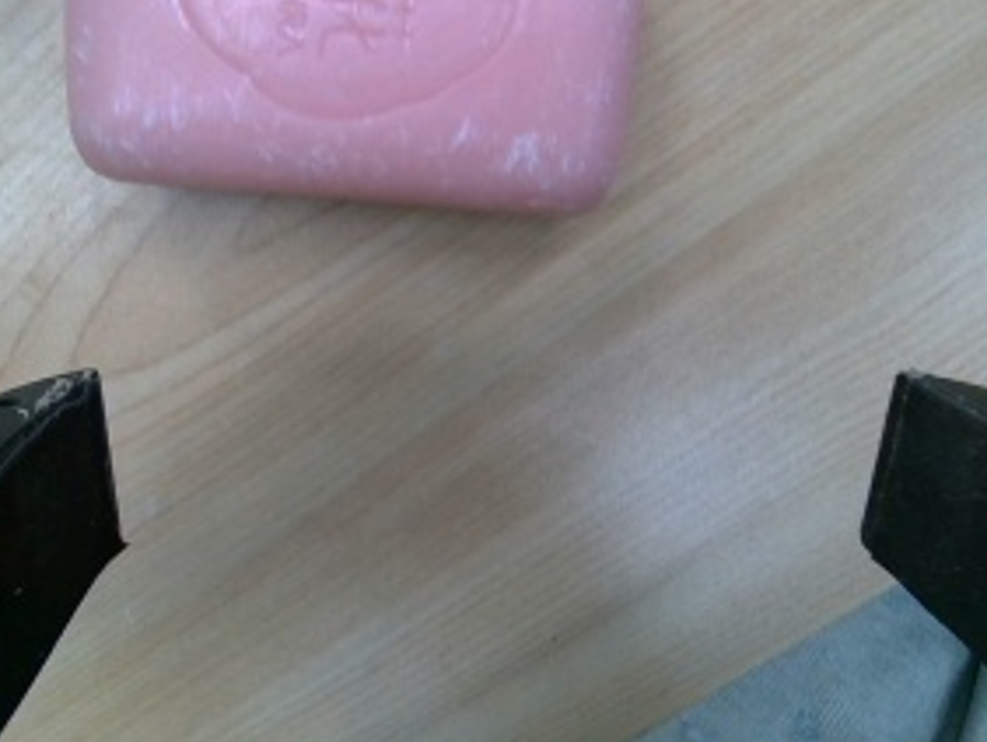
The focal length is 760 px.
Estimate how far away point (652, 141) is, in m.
0.13
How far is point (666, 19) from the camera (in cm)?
12.2
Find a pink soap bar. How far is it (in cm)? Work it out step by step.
Pixel: (379, 82)
Edge pixels: (68, 89), (628, 89)
Size in the image = 628 - 68 = 560 px
Real size: about 7.3 cm
Distance = focal length * real size / size in the image = 760 * 7.3 / 560 = 9.9 cm
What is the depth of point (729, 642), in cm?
15.0
